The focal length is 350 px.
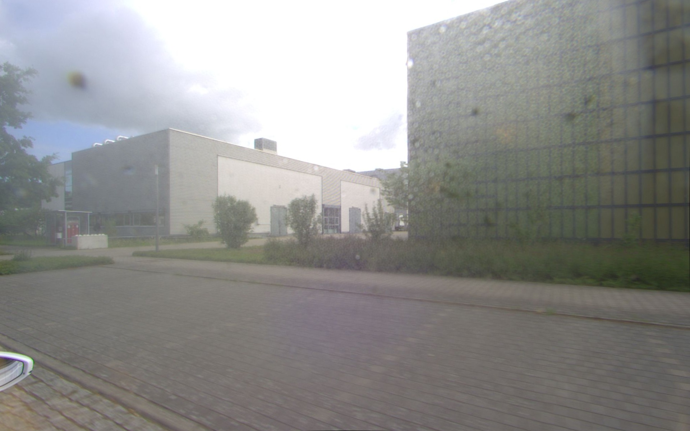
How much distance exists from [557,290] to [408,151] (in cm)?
1119

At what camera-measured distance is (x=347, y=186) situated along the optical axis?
50.6 meters

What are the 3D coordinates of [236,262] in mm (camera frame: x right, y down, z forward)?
(-3937, 1409, 12707)

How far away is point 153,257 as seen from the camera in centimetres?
1502

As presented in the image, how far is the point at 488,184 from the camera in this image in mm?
15323

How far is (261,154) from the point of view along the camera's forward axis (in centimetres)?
3603

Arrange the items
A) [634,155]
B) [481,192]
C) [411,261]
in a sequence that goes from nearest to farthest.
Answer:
[411,261] < [634,155] < [481,192]

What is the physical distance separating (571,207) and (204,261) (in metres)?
14.2

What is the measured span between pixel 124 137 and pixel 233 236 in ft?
79.3

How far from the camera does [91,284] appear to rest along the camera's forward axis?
8503mm

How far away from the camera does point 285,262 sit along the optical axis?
40.6 ft

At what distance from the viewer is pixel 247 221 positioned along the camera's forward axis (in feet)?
61.4

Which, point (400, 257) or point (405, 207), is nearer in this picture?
point (400, 257)

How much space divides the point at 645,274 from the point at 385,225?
336 inches

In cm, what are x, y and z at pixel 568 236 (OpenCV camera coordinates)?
(868, 52, 1374)

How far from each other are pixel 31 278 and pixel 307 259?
746 cm

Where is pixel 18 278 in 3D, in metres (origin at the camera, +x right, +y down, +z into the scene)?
(-8.83, 1.47, 9.52)

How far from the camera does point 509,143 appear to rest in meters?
14.9

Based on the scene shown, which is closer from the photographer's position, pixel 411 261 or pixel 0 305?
pixel 0 305

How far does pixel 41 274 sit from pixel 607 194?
62.3ft

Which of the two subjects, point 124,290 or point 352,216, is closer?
point 124,290

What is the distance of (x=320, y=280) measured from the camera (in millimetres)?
8684

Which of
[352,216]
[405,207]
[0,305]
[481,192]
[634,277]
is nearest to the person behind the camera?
[0,305]
